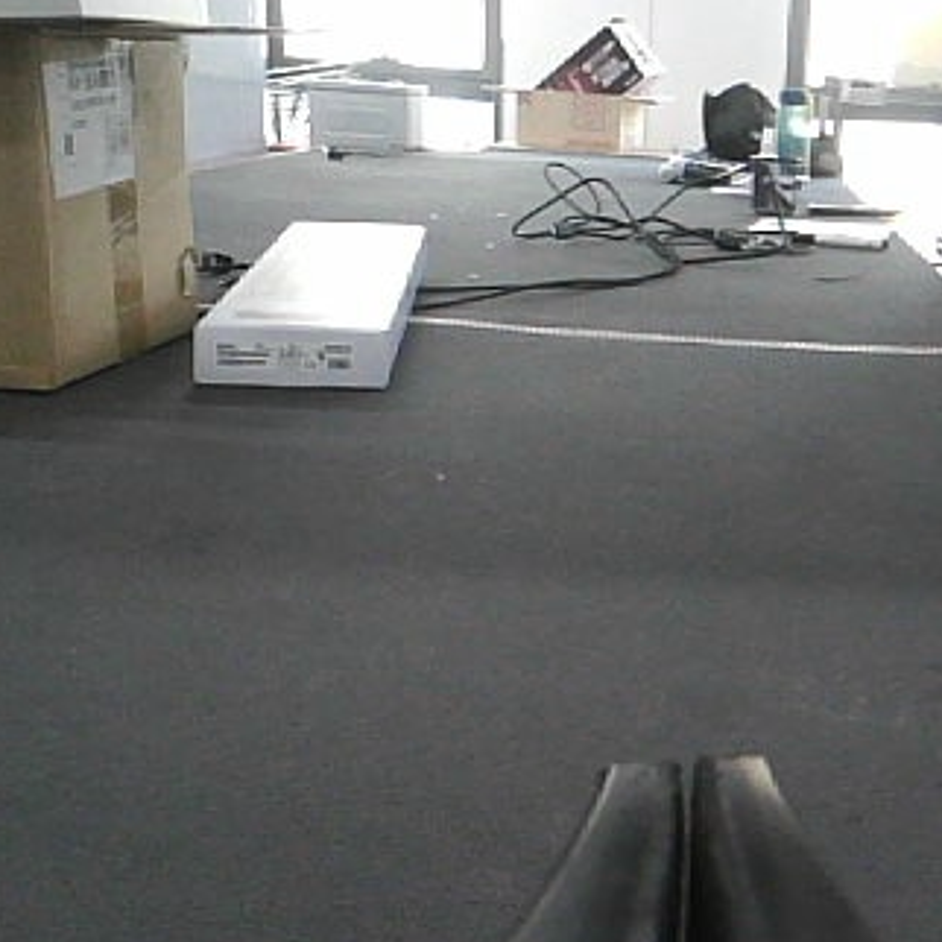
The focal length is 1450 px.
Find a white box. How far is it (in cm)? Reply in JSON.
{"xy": [317, 317], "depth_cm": 111.1}
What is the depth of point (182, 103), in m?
1.246
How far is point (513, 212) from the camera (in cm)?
228.6
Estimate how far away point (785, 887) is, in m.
0.101
